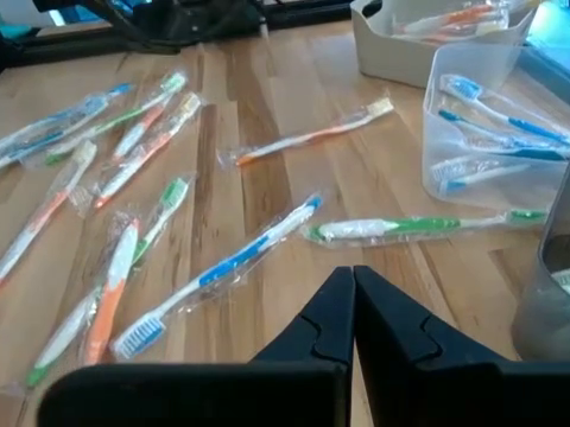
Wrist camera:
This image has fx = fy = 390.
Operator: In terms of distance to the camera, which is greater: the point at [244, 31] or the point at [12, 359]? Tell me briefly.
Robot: The more distant is the point at [244, 31].
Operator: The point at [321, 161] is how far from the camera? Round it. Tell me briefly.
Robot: Roughly 38 centimetres.
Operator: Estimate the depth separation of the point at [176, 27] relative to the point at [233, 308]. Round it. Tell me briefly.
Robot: Approximately 36 centimetres.
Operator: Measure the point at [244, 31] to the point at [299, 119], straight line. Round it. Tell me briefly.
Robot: Around 29 centimetres, point to point.
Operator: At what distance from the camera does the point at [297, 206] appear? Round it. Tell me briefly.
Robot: Roughly 34 centimetres from the viewpoint.
